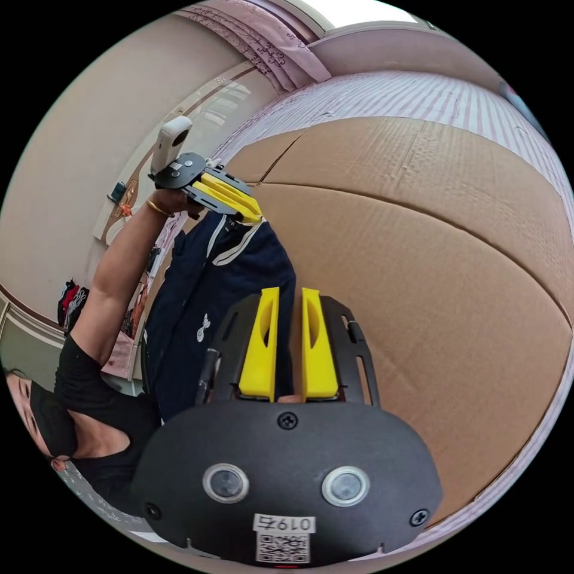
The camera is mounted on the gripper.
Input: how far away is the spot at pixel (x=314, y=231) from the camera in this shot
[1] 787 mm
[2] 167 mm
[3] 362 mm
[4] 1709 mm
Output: 3
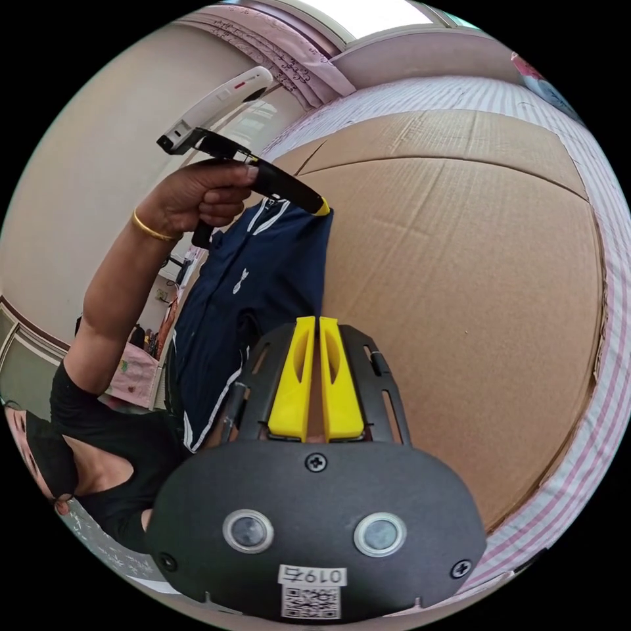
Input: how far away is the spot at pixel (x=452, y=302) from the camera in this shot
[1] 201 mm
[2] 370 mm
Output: 1
